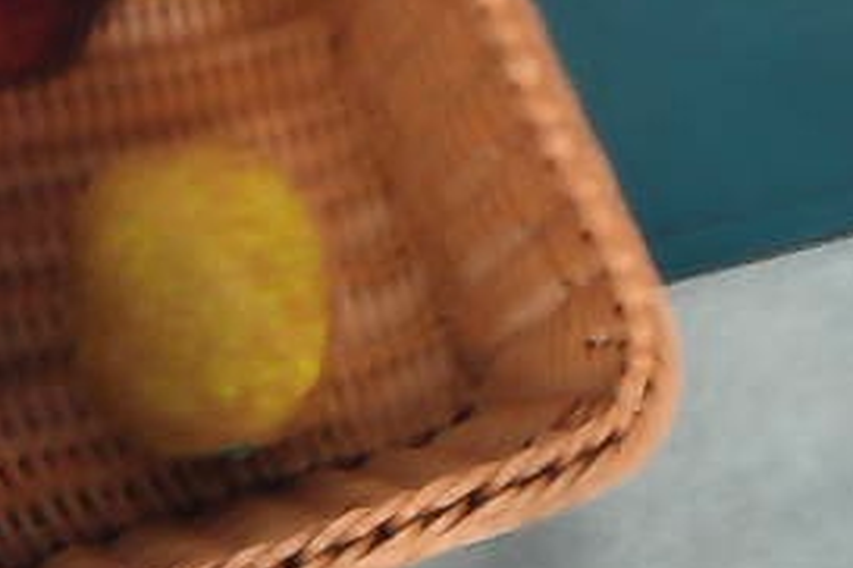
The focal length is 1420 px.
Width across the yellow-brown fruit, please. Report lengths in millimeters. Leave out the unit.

54

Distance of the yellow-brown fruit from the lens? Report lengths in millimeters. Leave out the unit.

301

